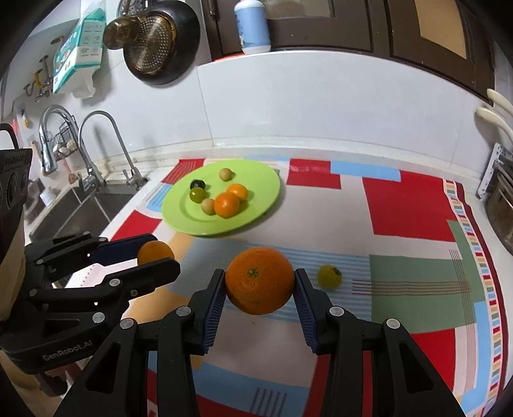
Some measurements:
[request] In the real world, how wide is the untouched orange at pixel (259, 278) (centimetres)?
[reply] 3.8 centimetres
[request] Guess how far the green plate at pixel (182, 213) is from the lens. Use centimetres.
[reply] 32.3 centimetres
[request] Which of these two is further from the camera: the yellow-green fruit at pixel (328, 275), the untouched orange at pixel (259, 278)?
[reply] The yellow-green fruit
